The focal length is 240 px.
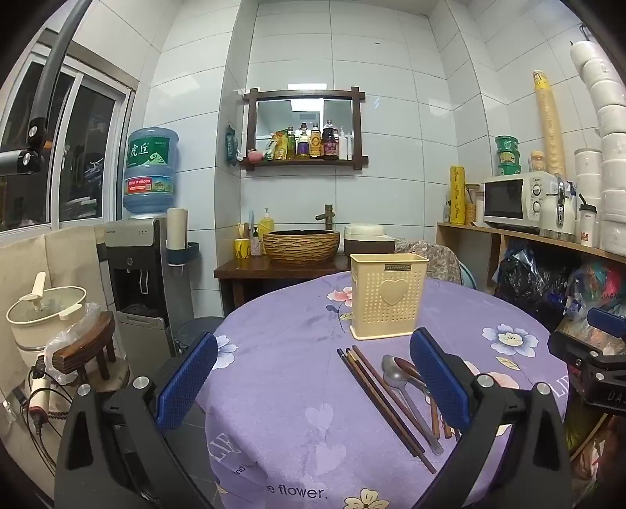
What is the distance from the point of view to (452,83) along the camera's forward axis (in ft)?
3.848

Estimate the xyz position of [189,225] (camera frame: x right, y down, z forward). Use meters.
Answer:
(-0.602, -0.180, 1.040)

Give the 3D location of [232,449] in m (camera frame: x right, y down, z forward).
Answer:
(-0.098, 0.223, 0.212)

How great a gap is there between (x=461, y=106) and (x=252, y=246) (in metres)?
1.693

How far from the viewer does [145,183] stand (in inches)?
30.59

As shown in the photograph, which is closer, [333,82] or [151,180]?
[151,180]

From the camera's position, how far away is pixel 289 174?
1.391 m

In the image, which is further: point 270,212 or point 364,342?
point 270,212

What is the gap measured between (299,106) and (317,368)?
150.6cm

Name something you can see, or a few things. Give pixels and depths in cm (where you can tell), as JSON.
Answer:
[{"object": "basin", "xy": [301, 245], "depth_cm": 103.9}, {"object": "water dispenser", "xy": [148, 250]}, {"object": "long metal spoon", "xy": [396, 376], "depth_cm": 30.6}, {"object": "pot", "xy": [42, 312]}, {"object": "cream perforated utensil holder", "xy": [387, 297], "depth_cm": 42.0}, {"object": "small stool", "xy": [86, 349]}]

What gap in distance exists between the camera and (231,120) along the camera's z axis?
1.118 m

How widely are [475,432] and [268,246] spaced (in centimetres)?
109.8

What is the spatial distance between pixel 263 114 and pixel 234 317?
4.410ft

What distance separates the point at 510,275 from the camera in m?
0.718

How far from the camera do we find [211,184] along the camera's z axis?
3.307 ft

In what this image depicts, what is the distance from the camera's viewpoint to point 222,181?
1.110 meters

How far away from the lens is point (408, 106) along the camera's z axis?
129.3cm

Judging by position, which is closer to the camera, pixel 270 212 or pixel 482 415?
pixel 482 415
